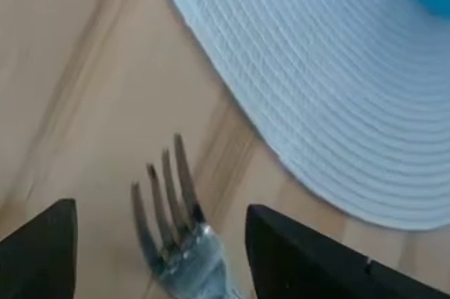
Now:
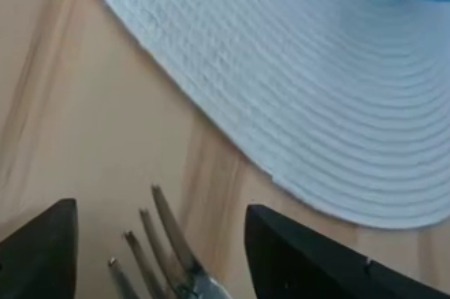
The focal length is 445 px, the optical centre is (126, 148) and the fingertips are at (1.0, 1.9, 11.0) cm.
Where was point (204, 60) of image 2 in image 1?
[238, 44]
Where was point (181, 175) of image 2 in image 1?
[199, 140]
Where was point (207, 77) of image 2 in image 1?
[238, 59]
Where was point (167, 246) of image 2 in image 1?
[178, 189]
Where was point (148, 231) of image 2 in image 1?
[165, 170]
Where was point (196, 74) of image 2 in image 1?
[229, 55]
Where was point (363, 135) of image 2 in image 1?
[372, 138]
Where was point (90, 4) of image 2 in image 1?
out of view
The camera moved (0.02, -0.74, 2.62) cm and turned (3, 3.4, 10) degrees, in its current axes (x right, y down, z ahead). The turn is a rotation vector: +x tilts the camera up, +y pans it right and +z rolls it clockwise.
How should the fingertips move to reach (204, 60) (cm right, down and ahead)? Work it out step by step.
Match in image 1: (238, 44)
Lens distortion: small, but the point shifts too little to triangulate reliably
Depth ≈ 15.3 cm
Right of the camera = (x − centre x) × depth / focal length = (204 − 126) × 15.3 / 445 = 2.7 cm
Down from the camera = (y − centre y) × depth / focal length = (60 − 148) × 15.3 / 445 = -3.0 cm
Offset = (right, down, depth) − fingertips = (2.7, -3.0, 15.3) − (1.0, 1.9, 11.0) = (1.7, -4.9, 4.3) cm
Would closing now pinch that exact spot? no
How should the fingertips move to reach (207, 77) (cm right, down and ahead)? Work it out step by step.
Match in image 1: (238, 59)
Lens distortion: small
With the camera's turn undone = (238, 59) rotated by (-3, -3.4, -10) degrees = (195, 68)
Parallax in x = 195 − 207 = -12 px
Pixels from centre = 195 − 126 = 69 px
Depth = (focal length × move right − pixels from centre × move ahead) / parallax = (445 × 0.02 − 69 × 2.62) / (-12) = (8.9 − 180.78) / (-12) = -171.88 / (-12) = 14.3 cm
Right of the camera = (x − centre x) × depth / focal length = (207 − 126) × 14.3 / 445 = 2.6 cm
Down from the camera = (y − centre y) × depth / focal length = (77 − 148) × 14.3 / 445 = -2.3 cm
Offset = (right, down, depth) − fingertips = (2.6, -2.3, 14.3) − (1.0, 1.9, 11.0) = (1.6, -4.2, 3.3) cm
Would closing now pinch that exact spot? no
